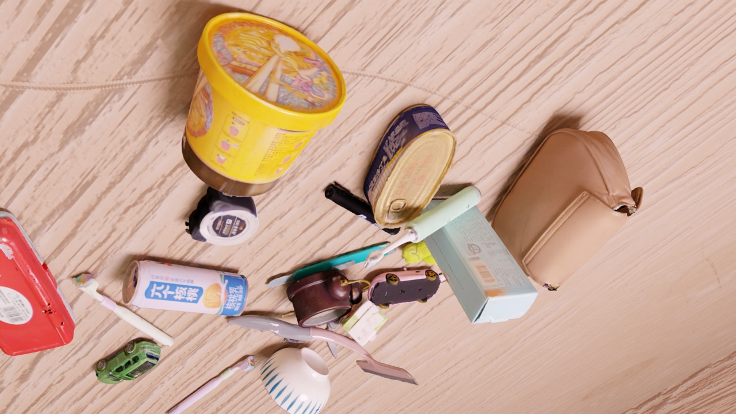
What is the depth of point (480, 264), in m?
0.640
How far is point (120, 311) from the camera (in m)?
0.639
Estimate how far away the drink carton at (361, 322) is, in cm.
75.3
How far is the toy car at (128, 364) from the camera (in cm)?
70.9
